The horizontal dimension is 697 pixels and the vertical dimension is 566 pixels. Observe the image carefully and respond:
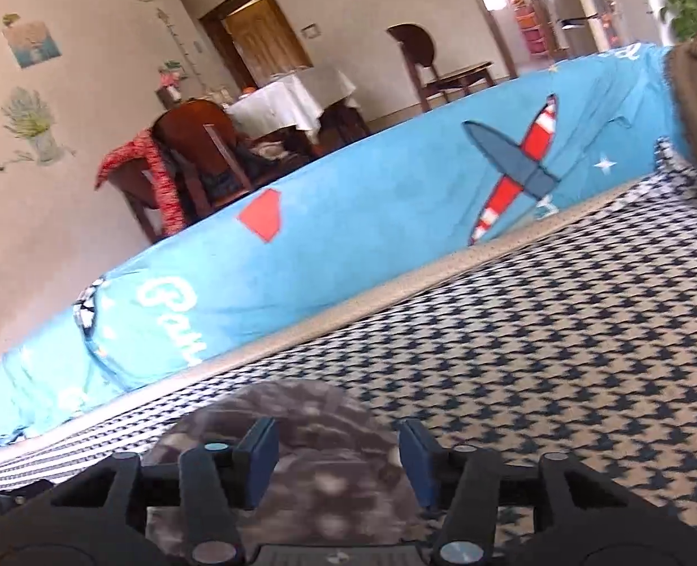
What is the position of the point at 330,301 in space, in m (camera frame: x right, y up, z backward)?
(-0.021, -0.023, -0.507)

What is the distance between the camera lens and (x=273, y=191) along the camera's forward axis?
1.649 feet

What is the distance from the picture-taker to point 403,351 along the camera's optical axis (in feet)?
1.293

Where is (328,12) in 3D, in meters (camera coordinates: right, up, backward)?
(-0.170, 2.603, -3.431)

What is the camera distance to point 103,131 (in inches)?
74.83

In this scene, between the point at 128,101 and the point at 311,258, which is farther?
the point at 128,101

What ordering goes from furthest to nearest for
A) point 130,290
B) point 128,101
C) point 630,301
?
point 128,101 > point 130,290 > point 630,301

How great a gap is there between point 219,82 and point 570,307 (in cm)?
341.5

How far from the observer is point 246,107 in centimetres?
181.9

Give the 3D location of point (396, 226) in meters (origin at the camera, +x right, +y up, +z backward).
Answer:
(0.055, 0.066, -0.480)

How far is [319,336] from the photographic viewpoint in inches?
19.25

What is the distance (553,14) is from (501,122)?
230.4 centimetres

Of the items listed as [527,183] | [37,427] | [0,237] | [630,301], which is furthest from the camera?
[0,237]

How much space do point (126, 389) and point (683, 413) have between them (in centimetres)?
67.5

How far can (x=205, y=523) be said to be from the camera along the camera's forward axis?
0.059 meters

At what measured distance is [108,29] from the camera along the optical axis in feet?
6.577

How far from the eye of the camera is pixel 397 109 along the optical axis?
148.22 inches

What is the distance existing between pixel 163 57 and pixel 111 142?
3.152 feet

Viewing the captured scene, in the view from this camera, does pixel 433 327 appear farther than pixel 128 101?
No

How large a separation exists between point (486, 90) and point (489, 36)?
362.7cm

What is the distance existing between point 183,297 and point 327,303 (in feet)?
0.635

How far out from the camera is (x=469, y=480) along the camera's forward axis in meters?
0.074

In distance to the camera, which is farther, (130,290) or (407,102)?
(407,102)
